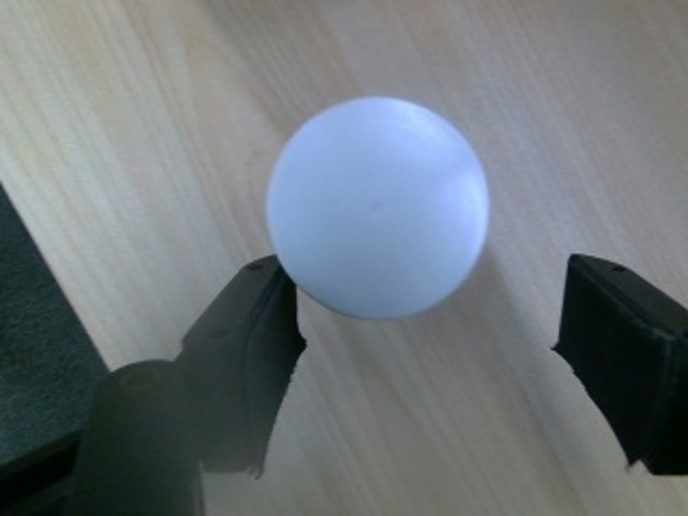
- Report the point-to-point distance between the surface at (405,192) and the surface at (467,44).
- Approximately 7.7 centimeters.
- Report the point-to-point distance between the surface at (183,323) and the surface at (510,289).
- Approximately 9.9 centimeters.
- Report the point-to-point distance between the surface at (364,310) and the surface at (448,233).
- Approximately 2.1 centimeters.
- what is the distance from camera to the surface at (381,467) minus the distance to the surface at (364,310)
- My estimate is 6.0 centimeters.
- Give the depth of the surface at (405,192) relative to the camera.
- I'd estimate 8.0 centimeters.
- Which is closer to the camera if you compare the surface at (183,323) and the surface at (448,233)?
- The surface at (448,233) is the nearer one.
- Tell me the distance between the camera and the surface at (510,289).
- Roughly 13.6 centimeters from the viewpoint.
